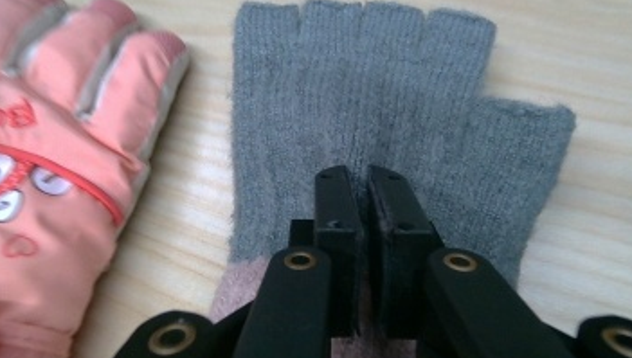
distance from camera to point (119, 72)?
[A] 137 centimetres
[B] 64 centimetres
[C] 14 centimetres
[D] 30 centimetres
C
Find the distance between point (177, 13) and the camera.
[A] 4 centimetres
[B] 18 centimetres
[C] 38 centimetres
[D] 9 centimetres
B
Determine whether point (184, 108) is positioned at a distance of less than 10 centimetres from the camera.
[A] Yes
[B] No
B
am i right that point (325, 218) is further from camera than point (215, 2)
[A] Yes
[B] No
B
